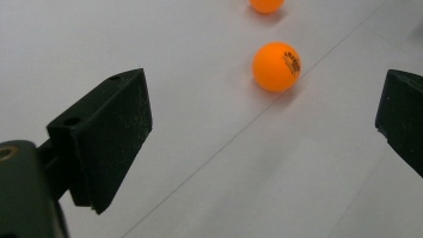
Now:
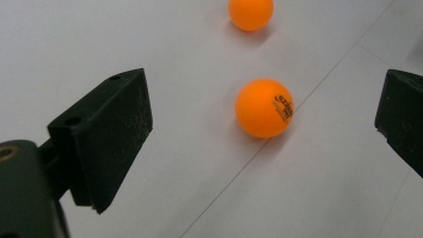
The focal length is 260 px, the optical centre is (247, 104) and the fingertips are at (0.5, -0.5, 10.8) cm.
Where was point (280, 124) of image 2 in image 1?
[288, 76]
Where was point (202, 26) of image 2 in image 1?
[225, 11]
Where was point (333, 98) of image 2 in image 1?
[338, 67]
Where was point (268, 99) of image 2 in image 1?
[278, 55]
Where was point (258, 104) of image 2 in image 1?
[270, 59]
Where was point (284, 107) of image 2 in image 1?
[293, 61]
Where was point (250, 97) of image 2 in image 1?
[264, 55]
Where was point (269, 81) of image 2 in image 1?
[280, 43]
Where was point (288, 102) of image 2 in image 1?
[295, 58]
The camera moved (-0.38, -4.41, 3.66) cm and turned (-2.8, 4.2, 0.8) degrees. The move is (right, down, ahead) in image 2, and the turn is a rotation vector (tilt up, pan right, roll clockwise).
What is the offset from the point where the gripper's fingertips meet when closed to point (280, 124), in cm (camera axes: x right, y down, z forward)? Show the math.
Same point in image 1: (288, 76)
Lens distortion: small
With the camera's turn undone = (288, 76) rotated by (2.8, -4.2, -0.8) degrees = (268, 63)
Shift in y = 63 - 124 = -61 px
Pixels from centre = 63 - 104 = -41 px
Depth = (focal length * move down - pixels from centre * move ahead) / shift = (260 * (-4.41) - (-41) * 3.66) / (-61) = (-1146.6 - (-150.06)) / (-61) = -996.54 / (-61) = 16.3 cm
Right of the camera = (x - centre x) * depth / focal length = (280 - 247) * 16.3 / 260 = 2.1 cm
Down from the camera = (y - centre y) * depth / focal length = (124 - 104) * 16.3 / 260 = 1.3 cm
Offset = (right, down, depth) - fingertips = (2.1, 1.3, 16.3) - (0.5, -0.5, 10.8) = (1.6, 1.8, 5.5) cm
Would the fingertips close on that exact spot? no
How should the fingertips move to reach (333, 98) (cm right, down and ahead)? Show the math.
Same point in image 1: (338, 67)
Lens distortion: small
With the camera's turn undone = (338, 67) rotated by (2.8, -4.2, -0.8) degrees = (317, 54)
Shift in y = 54 - 98 = -44 px
Pixels from centre = 54 - 104 = -50 px
Depth = (focal length * move down - pixels from centre * move ahead) / shift = (260 * (-4.41) - (-50) * 3.66) / (-44) = (-1146.6 - (-183)) / (-44) = -963.6 / (-44) = 21.9 cm
Right of the camera = (x - centre x) * depth / focal length = (333 - 247) * 21.9 / 260 = 7.2 cm
Down from the camera = (y - centre y) * depth / focal length = (98 - 104) * 21.9 / 260 = -0.5 cm
Offset = (right, down, depth) - fingertips = (7.2, -0.5, 21.9) - (0.5, -0.5, 10.8) = (6.7, 0.0, 11.1) cm
Would the fingertips close on that exact spot? no
